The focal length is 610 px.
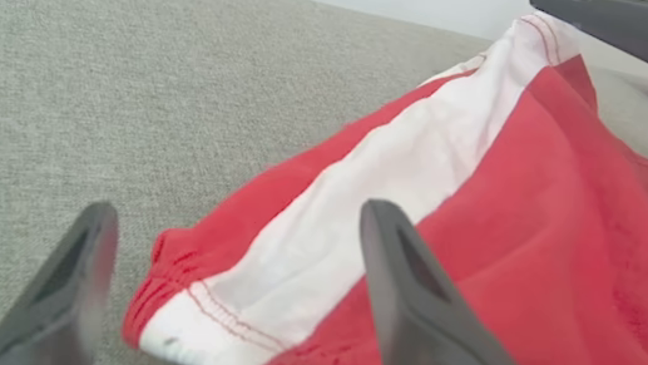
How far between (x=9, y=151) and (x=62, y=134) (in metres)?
0.02

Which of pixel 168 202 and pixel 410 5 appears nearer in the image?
pixel 168 202

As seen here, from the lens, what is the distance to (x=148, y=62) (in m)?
0.24

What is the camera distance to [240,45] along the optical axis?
0.925 feet

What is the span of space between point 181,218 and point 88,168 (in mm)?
33

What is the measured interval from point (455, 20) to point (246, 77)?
17.12 inches

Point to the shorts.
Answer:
(557, 227)

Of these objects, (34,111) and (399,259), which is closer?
(399,259)

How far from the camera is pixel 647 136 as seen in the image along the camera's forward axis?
1.446ft

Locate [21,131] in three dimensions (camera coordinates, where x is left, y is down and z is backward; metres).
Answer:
(0.094, -0.016, -0.179)

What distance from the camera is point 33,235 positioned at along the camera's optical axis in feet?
0.51

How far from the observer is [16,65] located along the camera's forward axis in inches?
7.93

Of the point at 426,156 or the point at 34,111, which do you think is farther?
the point at 426,156

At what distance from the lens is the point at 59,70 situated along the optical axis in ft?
0.69

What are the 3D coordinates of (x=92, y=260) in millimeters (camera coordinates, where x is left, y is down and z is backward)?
(35, 12, -88)

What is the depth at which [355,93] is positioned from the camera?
29.4 centimetres

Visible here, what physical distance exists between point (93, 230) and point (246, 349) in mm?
46

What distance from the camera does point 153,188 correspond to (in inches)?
7.33
